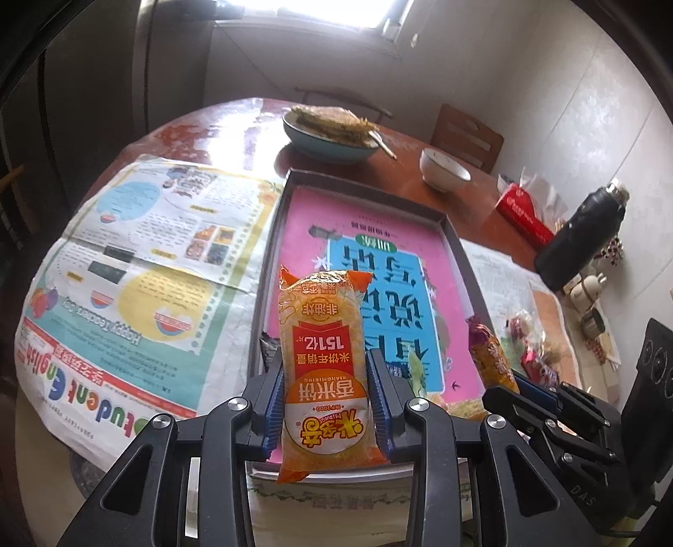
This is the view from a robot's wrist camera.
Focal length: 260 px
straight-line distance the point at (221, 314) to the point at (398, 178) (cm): 40.8
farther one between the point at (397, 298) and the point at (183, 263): point at (397, 298)
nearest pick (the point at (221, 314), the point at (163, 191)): point at (221, 314)
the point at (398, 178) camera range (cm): 45.6
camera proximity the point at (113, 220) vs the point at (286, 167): point at (113, 220)
